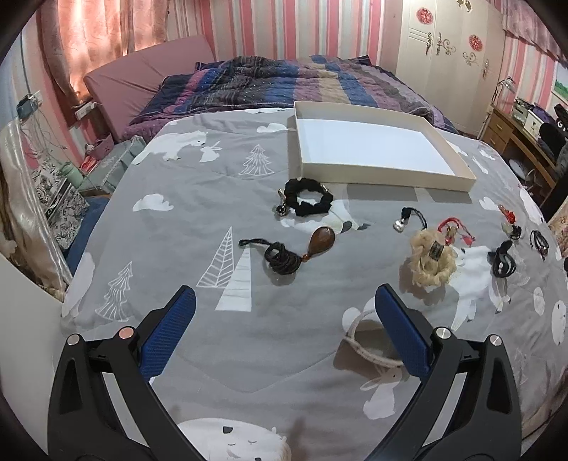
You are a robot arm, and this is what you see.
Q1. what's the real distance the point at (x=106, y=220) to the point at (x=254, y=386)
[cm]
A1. 32.0

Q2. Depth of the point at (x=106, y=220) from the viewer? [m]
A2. 0.268

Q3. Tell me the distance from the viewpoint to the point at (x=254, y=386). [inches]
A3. 6.0

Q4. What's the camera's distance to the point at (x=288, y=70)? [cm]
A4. 139.8

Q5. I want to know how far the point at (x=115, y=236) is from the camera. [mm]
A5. 248

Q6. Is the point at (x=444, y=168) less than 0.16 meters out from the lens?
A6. no

